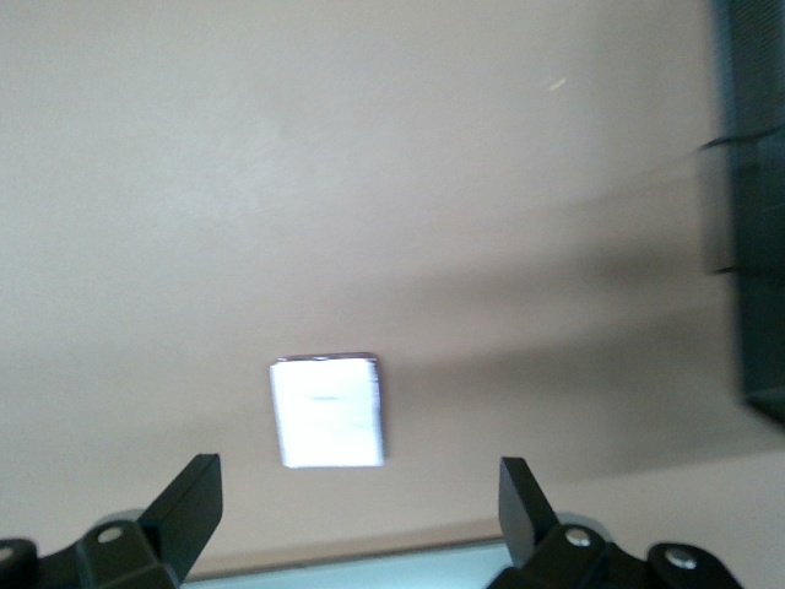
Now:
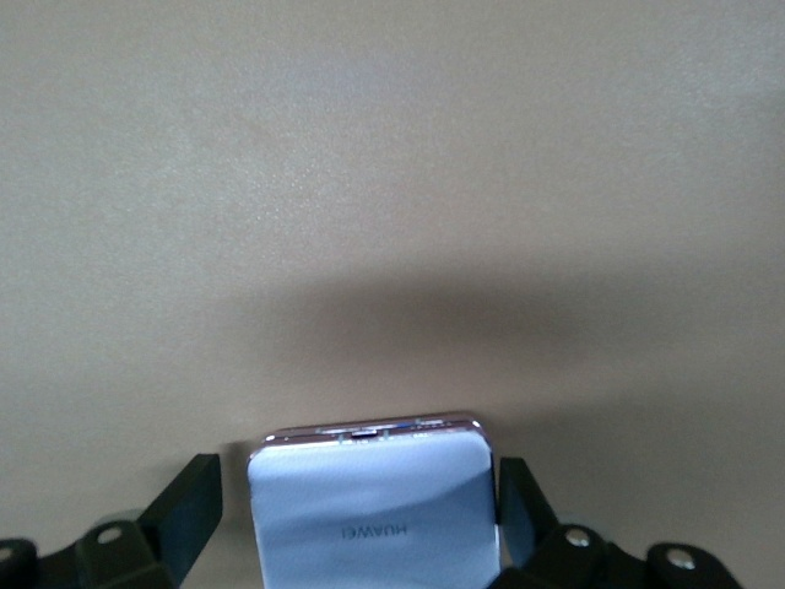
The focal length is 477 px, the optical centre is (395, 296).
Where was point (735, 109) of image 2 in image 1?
[496, 220]
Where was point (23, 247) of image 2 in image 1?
[181, 275]
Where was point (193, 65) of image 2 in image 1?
[252, 199]
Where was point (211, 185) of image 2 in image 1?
[260, 251]
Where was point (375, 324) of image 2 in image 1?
[332, 312]
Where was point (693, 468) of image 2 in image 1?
[478, 382]
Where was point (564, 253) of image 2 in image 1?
[417, 283]
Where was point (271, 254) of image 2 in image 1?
[286, 281]
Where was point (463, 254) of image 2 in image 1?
[370, 283]
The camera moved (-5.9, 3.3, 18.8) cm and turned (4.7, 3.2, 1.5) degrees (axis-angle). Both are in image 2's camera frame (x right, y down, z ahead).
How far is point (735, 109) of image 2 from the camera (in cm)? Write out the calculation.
Match in image 1: (496, 220)
Lens distortion: small
With the camera's turn undone = (496, 220) rotated by (-4.7, -3.2, -1.5) degrees = (466, 258)
Disparity in x = 466 - 735 = -269 px
Pixels from centre = 466 - 395 = 71 px
Depth = (focal length × move right - pixels from centre × move ahead) / disparity = (477 × (-5.9) - 71 × 18.8) / (-269) = (-2814.3 - 1334.8) / (-269) = -4149.1 / (-269) = 15.4 cm
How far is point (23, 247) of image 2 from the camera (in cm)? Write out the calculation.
Match in image 1: (181, 275)
Lens distortion: small
With the camera's turn undone = (181, 275) rotated by (-4.7, -3.2, -1.5) degrees = (148, 320)
Disparity in x = 148 - 23 = 125 px
Pixels from centre = 148 - 395 = -247 px
Depth = (focal length × move right - pixels from centre × move ahead) / disparity = (477 × (-5.9) - (-247) × 18.8) / 125 = (-2814.3 - (-4643.6)) / 125 = 1829.3 / 125 = 14.6 cm
